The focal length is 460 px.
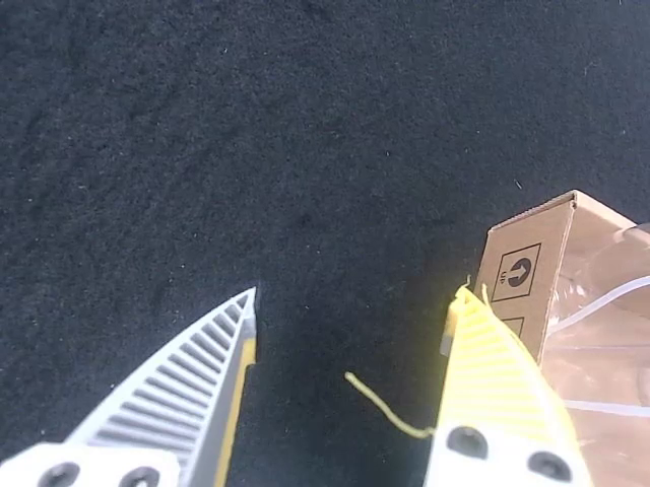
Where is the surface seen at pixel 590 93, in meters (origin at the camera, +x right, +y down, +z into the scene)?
(0.157, -0.082, 0.263)

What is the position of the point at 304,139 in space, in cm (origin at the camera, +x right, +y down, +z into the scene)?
(-0.4, -4.3, 20.2)

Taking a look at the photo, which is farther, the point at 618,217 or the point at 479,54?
the point at 479,54

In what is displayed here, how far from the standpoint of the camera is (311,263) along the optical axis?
0.188 m

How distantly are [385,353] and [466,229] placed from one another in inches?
2.79

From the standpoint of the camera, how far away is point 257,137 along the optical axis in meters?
0.195

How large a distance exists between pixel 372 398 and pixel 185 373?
10.1 cm

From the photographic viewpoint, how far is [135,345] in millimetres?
162

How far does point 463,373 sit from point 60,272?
13.5cm

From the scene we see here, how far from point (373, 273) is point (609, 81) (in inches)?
7.82

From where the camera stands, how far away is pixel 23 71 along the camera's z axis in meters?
0.174

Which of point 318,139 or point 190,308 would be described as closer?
point 190,308

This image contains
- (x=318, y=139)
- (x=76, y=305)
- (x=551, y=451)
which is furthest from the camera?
(x=318, y=139)

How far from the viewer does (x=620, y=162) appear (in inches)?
10.07

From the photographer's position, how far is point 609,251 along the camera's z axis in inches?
7.42

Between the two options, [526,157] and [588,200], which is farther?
[526,157]

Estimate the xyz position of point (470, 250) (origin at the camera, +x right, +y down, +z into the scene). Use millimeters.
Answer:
(72, 6, 212)

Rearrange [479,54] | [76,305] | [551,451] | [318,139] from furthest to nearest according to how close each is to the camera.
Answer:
[479,54] > [318,139] > [76,305] > [551,451]

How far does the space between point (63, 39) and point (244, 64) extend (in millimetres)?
71

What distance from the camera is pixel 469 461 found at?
74 mm

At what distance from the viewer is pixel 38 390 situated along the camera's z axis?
0.150 meters

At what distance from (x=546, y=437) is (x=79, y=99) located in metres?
0.184

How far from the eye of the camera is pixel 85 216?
168 millimetres
